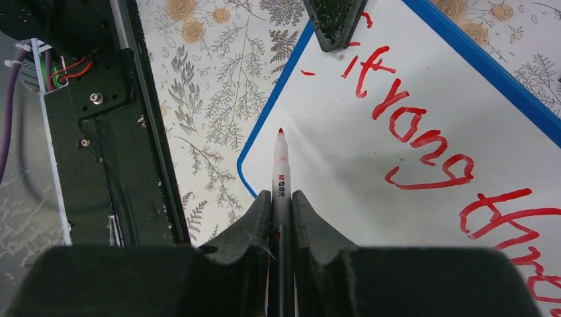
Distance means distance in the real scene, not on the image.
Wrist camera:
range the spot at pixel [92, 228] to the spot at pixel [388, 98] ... 34cm
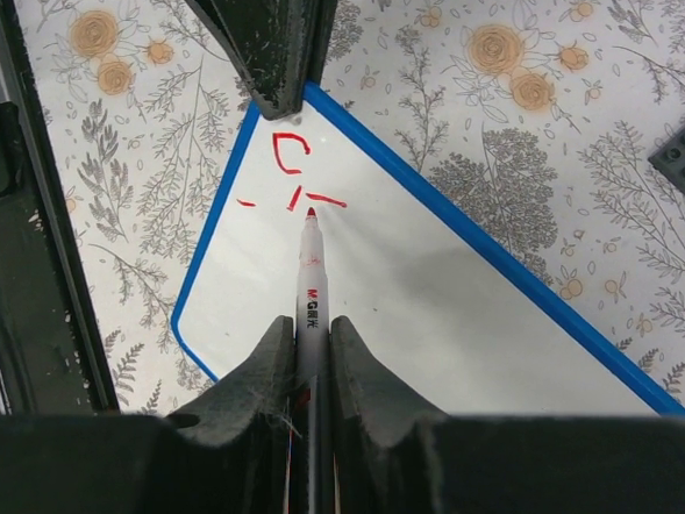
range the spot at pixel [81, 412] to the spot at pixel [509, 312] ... 30cm
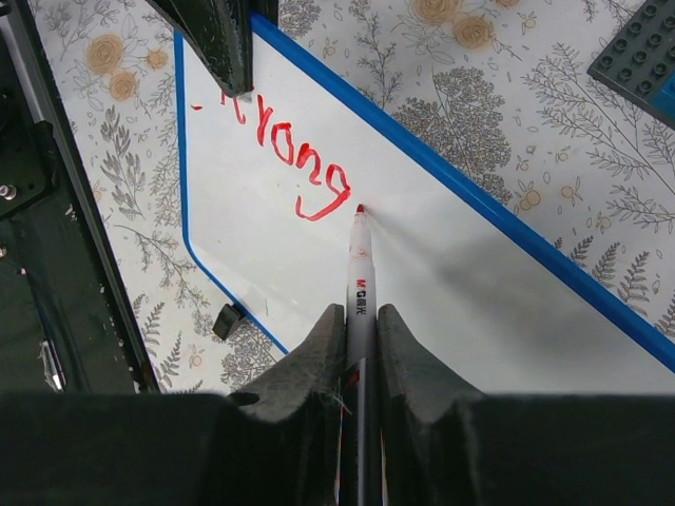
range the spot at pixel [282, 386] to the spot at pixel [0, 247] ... 44cm
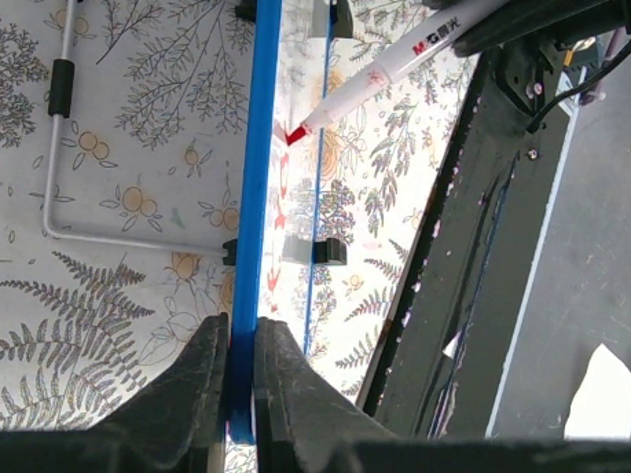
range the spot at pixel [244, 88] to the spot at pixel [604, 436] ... 47cm
